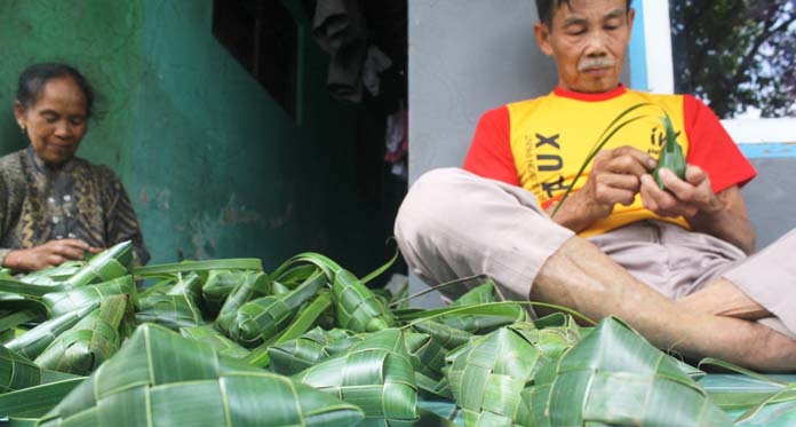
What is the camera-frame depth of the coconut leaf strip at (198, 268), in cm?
100.9
